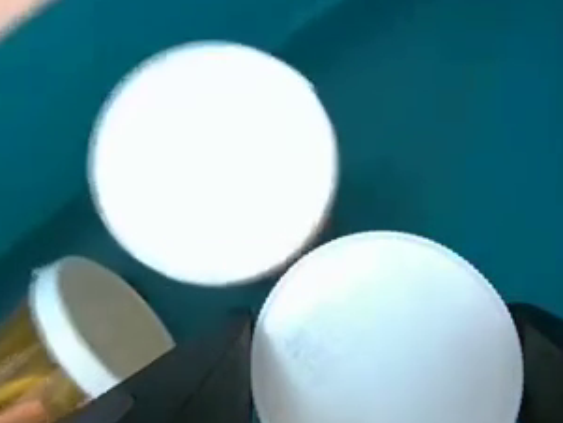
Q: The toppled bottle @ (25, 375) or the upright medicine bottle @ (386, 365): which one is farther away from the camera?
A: The more distant is the toppled bottle.
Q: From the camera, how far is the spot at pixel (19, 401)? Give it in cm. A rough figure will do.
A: Approximately 14 cm.
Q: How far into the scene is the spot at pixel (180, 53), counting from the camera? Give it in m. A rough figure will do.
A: I'd estimate 0.12 m.
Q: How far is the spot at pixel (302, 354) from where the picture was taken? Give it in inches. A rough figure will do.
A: It's roughly 4 in from the lens.
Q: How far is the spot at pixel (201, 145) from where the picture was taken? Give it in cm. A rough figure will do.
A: Around 12 cm.
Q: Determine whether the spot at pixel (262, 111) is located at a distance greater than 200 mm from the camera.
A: No
